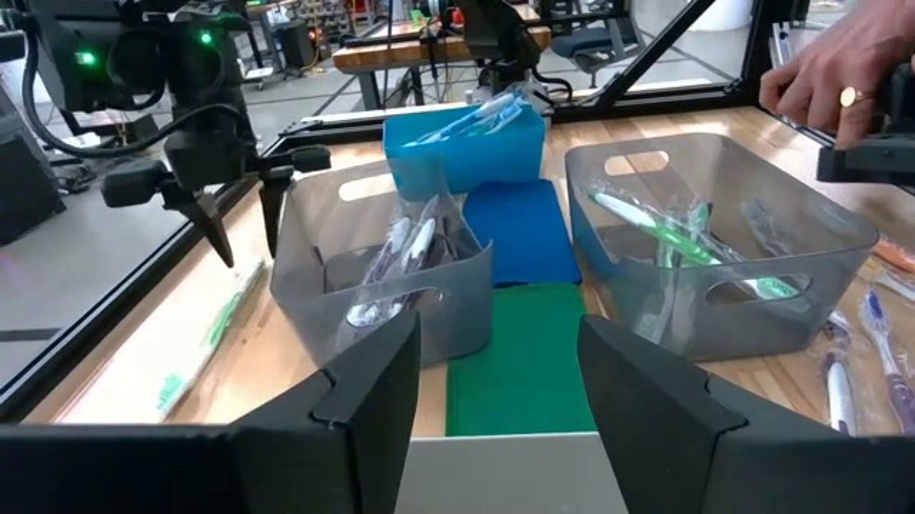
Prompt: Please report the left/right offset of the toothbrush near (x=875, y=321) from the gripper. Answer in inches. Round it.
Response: I'd say 11 inches to the right.

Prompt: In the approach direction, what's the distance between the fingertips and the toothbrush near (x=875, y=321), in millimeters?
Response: Something like 180 millimeters.

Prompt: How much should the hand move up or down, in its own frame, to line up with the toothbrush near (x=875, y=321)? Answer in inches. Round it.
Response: Shift 3 inches down.

